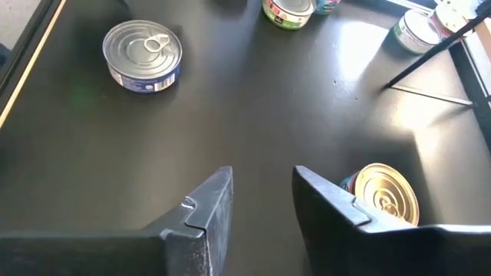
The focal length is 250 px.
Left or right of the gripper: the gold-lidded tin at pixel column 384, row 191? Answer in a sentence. Compared with the jaws, the gold-lidded tin at pixel column 384, row 191 is off to the right.
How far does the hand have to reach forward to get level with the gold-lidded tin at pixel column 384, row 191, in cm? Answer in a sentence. The forward distance from the fingertips along the gripper's axis to the gold-lidded tin at pixel column 384, row 191 is 15.8 centimetres.
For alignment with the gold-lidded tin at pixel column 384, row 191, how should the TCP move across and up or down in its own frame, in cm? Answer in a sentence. Aligning the claw with the gold-lidded tin at pixel column 384, row 191 in the end effector's frame takes 15.6 centimetres to the right and 10.6 centimetres down.
